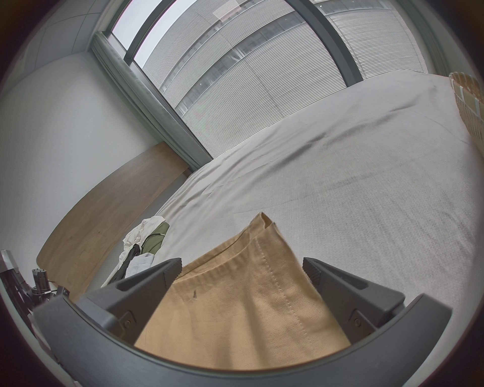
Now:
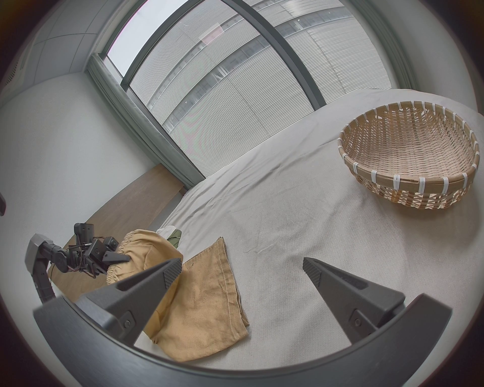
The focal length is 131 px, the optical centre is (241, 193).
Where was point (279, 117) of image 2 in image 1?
[305, 90]
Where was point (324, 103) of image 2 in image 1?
[361, 79]
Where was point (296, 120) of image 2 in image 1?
[325, 96]
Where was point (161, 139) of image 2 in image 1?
[164, 113]
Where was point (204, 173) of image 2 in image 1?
[212, 154]
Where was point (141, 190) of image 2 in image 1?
[139, 170]
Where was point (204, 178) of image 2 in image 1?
[212, 158]
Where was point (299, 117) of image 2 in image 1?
[330, 94]
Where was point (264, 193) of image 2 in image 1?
[300, 181]
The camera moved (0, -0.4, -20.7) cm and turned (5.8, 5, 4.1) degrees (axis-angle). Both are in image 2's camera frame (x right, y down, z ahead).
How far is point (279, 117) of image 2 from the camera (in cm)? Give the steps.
Match in image 1: (305, 90)
Lens distortion: too large to triangulate
Depth by eye ≈ 105.0 cm
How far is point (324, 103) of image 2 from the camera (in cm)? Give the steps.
Match in image 1: (361, 79)
Lens distortion: too large to triangulate
Depth by eye ≈ 81.9 cm
